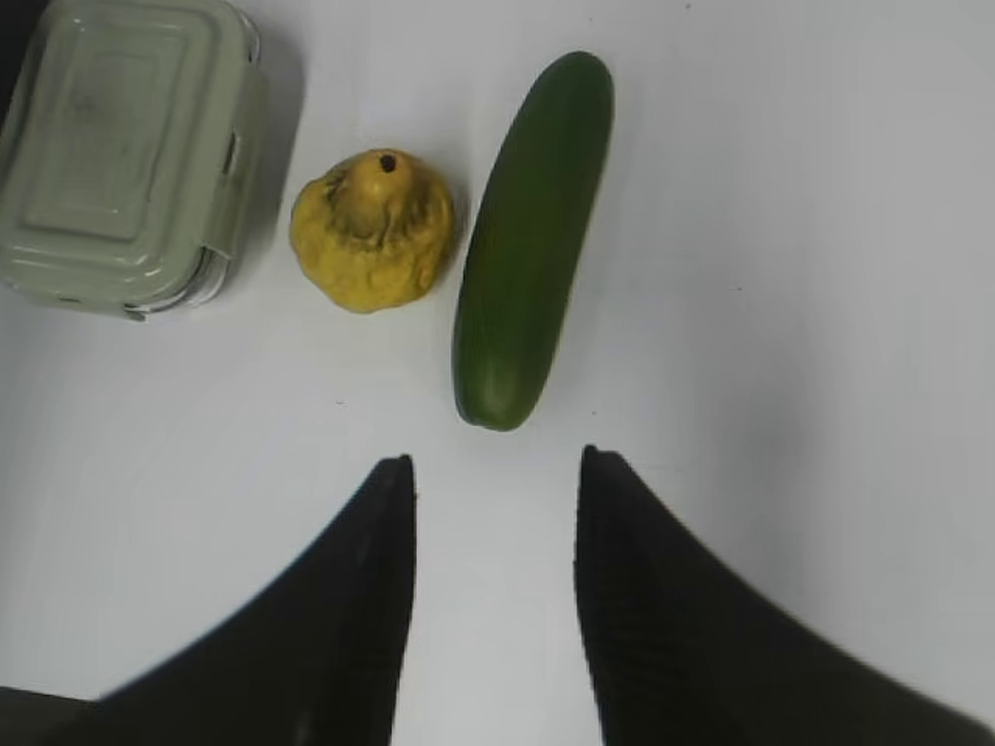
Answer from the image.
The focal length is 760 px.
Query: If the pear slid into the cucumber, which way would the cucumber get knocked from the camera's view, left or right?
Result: right
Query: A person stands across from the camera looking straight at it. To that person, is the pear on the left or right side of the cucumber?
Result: right
